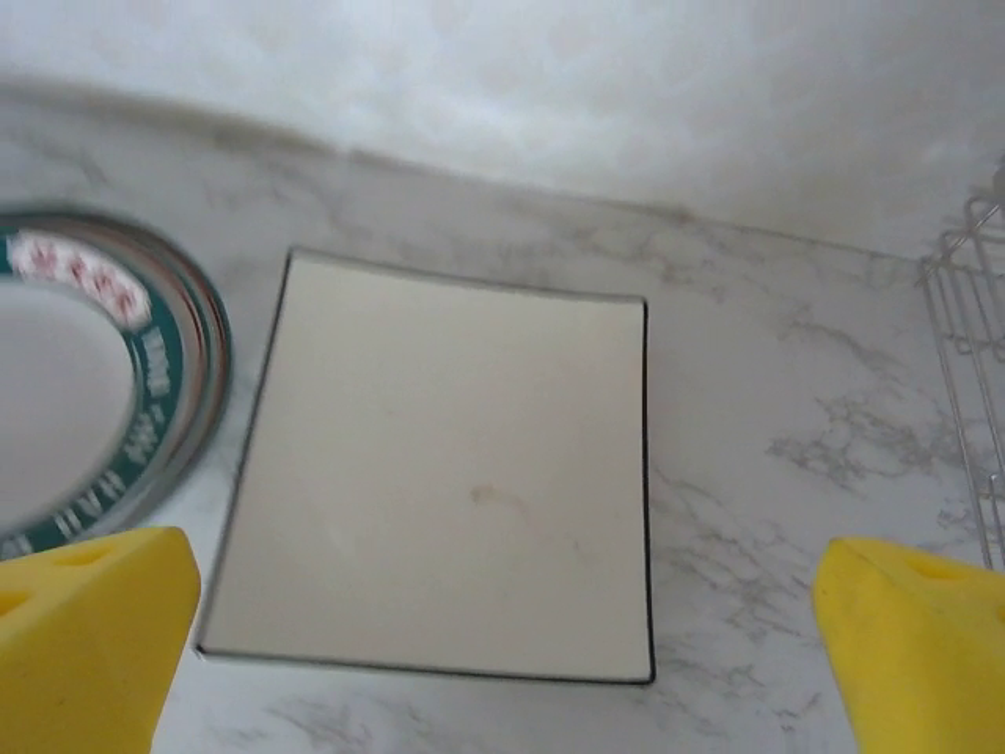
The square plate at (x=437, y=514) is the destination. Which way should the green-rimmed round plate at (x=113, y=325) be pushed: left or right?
Right.
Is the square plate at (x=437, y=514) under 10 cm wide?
No.
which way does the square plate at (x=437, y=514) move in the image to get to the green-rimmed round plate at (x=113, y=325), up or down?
Up.
